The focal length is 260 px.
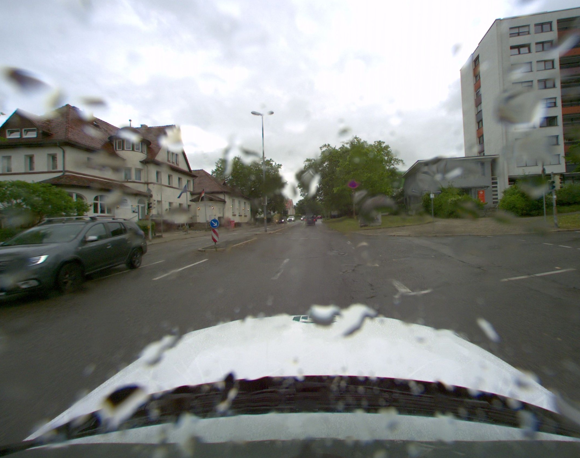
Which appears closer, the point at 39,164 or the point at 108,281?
the point at 108,281

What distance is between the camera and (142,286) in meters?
6.16

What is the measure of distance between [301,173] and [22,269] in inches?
1602

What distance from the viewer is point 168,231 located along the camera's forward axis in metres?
31.2

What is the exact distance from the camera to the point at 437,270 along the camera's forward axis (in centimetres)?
667

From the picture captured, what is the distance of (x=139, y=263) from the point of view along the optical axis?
867cm

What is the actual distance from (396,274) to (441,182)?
37.9m

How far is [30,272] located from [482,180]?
4606 cm

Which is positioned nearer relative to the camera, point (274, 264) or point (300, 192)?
point (274, 264)

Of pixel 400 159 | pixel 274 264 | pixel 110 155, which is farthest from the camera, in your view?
pixel 400 159

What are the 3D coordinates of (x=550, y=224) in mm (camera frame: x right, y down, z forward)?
(16516, -283, 15368)

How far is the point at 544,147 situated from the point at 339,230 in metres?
33.3

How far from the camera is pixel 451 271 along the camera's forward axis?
21.4 feet

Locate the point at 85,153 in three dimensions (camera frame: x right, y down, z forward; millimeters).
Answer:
(-18735, -6989, 25692)

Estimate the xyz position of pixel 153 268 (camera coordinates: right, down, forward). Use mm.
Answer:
(-4082, 1148, 8405)

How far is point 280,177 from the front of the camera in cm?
5746

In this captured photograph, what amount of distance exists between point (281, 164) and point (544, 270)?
54510 mm

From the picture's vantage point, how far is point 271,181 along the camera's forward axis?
52985 millimetres

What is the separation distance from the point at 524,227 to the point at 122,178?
36.4m

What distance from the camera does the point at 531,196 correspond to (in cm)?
2190

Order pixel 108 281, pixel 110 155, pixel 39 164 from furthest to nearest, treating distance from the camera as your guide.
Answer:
pixel 110 155, pixel 39 164, pixel 108 281

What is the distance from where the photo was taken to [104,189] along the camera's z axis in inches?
976

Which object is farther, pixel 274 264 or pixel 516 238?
pixel 516 238
